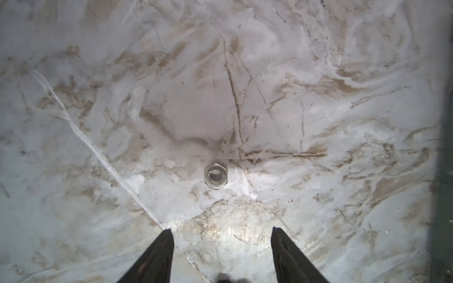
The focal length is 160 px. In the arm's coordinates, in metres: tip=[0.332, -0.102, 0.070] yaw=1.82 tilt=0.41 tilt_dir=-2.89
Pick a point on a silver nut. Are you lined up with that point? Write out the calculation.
Silver nut: at (216, 177)
Spot straight below the gripper: (222, 199)
Error right in the image ≈ -0.005 m
Error up in the image ≈ 0.021 m
Image right, in the arm's axes = (cos(yaw), sin(yaw)) = (cos(1.82), sin(1.82)) = (-0.247, 0.969)
Image up, in the arm's axes = (-sin(yaw), cos(yaw)) = (-0.969, -0.247)
Move = error right × image right + error up × image up = -0.005 × (-0.247, 0.969) + 0.021 × (-0.969, -0.247) = (-0.019, -0.010) m
Target = tip + move = (0.332, -0.102) + (-0.019, -0.010) = (0.313, -0.112) m
Distance to move = √((-0.019)² + (-0.010)²) = 0.021 m
Lined up (within 0.02 m)? 0.021 ≥ 0.02, so no
